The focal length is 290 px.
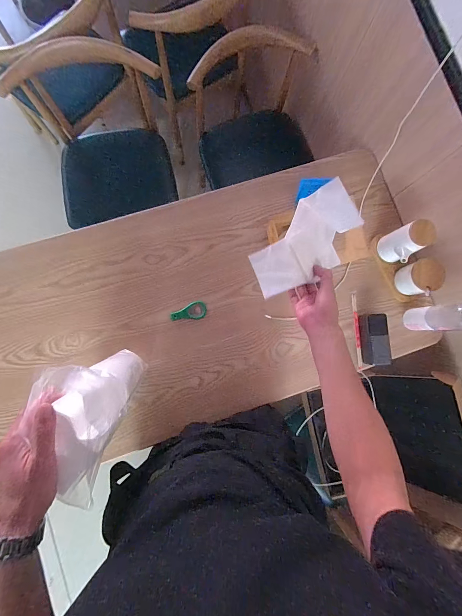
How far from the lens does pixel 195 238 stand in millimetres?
720

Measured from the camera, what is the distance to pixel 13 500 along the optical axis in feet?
0.898

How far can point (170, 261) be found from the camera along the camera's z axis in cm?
71.3

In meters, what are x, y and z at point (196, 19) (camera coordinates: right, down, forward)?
(-0.098, -0.820, 0.813)

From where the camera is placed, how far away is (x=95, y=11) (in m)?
0.731

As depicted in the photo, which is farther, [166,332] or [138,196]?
[138,196]

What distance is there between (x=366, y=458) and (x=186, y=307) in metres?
0.482

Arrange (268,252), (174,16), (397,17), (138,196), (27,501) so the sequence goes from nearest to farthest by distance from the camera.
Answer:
(27,501) → (268,252) → (397,17) → (174,16) → (138,196)

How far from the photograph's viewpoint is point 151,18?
776 millimetres

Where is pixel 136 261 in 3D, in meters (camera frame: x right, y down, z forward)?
(-0.231, -0.113, 0.699)

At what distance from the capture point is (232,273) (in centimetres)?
71.9

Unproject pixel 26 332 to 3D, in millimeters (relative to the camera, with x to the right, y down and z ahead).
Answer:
(-460, 56, 642)

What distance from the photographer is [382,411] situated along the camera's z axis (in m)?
0.861

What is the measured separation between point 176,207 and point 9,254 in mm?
395

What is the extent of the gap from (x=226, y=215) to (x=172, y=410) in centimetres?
49.2

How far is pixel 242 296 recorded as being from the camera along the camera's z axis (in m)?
0.713

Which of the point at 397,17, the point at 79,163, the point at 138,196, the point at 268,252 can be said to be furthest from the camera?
the point at 138,196

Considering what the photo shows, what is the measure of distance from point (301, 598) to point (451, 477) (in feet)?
1.747

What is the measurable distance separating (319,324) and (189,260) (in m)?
0.369

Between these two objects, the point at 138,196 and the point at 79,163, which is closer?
the point at 79,163

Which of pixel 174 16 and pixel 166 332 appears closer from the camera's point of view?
pixel 166 332

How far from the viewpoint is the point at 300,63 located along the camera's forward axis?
841 millimetres

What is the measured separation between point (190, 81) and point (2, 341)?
810 millimetres
